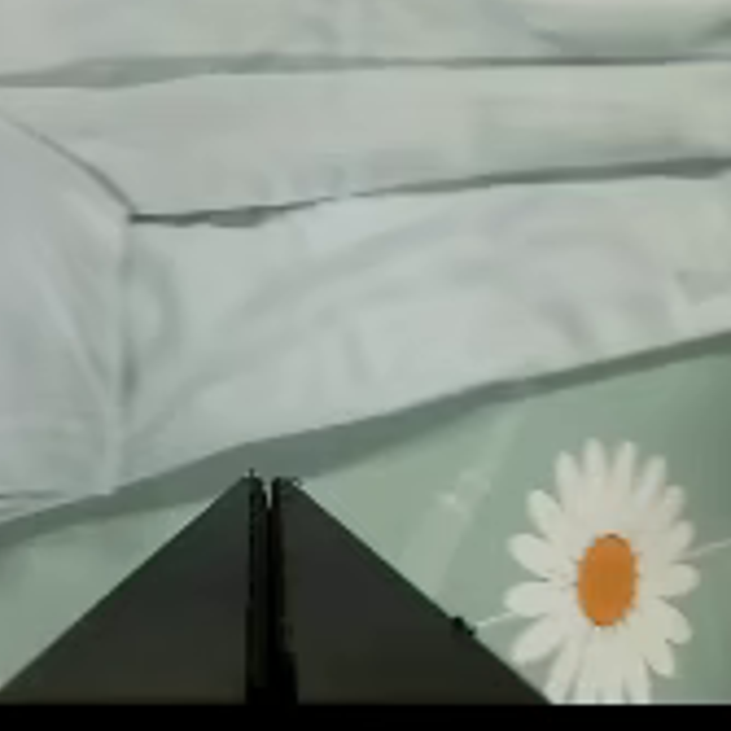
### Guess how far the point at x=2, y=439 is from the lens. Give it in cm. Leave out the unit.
29.5

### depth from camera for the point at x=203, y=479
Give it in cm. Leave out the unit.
33.4

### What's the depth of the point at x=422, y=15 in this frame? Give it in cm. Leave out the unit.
39.7

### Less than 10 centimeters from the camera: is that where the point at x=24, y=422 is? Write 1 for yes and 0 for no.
0

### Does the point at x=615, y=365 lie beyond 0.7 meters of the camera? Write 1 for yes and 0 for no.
0

